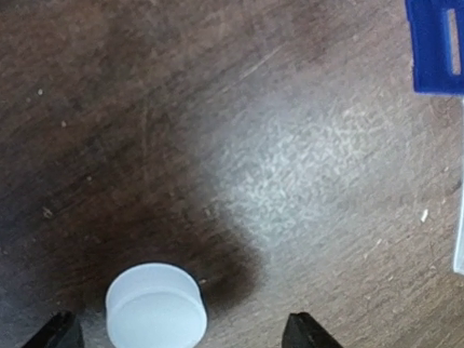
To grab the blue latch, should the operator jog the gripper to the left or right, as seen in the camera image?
right

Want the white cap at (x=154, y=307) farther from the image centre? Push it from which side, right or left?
right

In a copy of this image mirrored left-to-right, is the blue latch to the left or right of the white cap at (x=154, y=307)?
left

